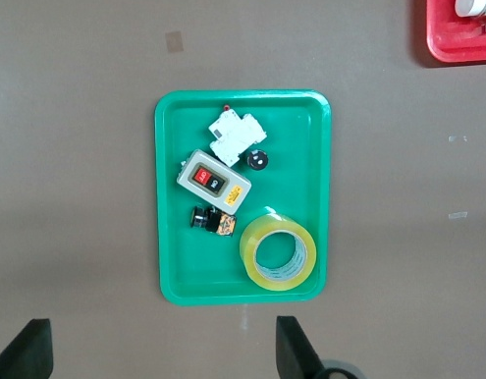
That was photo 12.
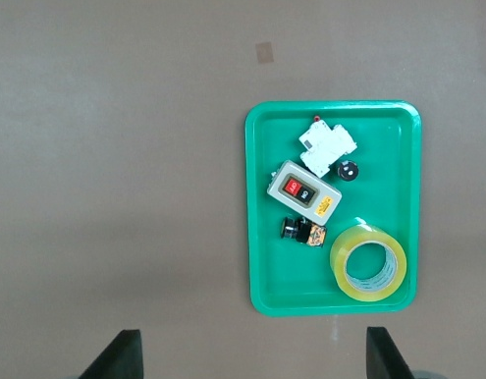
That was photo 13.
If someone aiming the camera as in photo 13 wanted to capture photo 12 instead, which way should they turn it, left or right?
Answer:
Right.
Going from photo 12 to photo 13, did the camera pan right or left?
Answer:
Left.
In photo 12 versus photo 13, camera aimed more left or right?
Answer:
Right.
